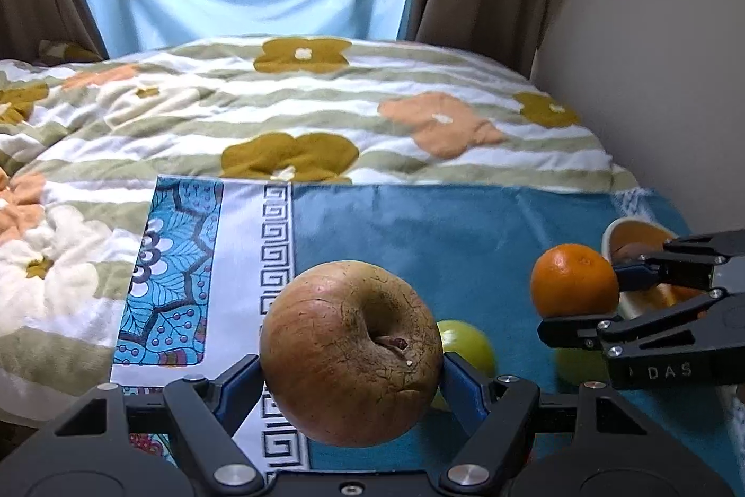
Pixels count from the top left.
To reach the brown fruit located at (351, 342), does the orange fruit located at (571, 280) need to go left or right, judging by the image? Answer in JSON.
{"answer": "left"}
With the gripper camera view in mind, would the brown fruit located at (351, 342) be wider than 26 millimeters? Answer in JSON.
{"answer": true}
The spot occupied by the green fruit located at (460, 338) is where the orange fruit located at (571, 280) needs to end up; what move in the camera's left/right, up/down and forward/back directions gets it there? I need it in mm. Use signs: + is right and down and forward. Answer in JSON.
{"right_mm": -63, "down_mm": 34, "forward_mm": 21}
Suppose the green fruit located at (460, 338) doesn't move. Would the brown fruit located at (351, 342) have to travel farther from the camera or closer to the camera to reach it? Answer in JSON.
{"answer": "farther"}
